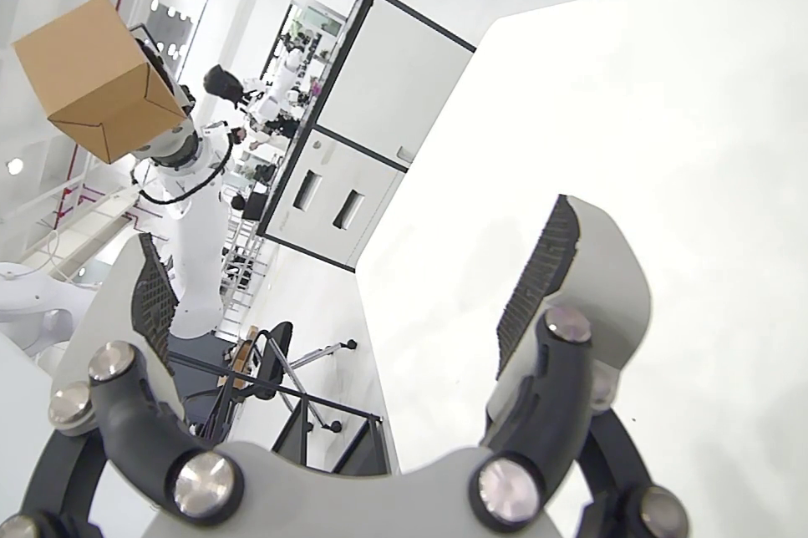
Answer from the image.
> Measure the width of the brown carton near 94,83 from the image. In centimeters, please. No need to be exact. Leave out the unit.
8
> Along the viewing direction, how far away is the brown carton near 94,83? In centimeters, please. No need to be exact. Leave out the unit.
28
